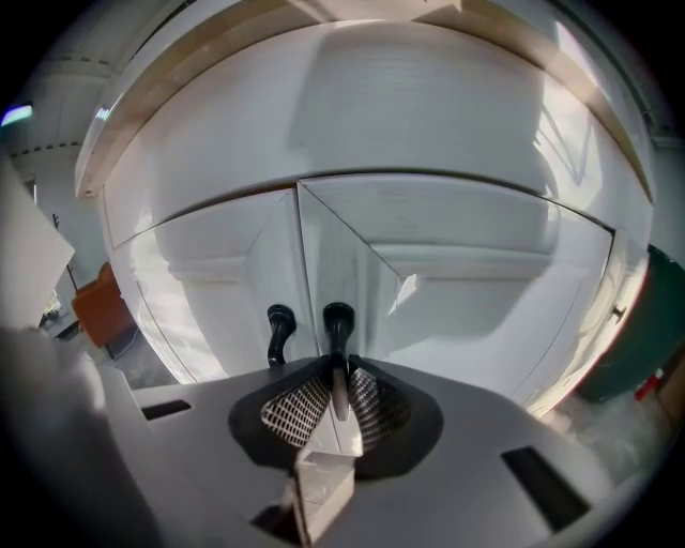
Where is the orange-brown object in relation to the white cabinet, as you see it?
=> To the left of the cabinet
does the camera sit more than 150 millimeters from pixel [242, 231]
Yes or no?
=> no
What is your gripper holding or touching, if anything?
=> The gripper's fingers are at a dark handle on the white cabinet, either touching it or about to.
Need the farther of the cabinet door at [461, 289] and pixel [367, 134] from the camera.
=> the cabinet door at [461, 289]
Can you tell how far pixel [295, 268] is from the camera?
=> 87 millimeters
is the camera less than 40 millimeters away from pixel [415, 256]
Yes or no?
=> no
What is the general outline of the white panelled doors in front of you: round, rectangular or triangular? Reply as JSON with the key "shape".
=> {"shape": "rectangular"}
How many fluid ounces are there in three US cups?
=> Three US cups hold 24 US fluid ounces, since each cup is 8 fluid ounces.
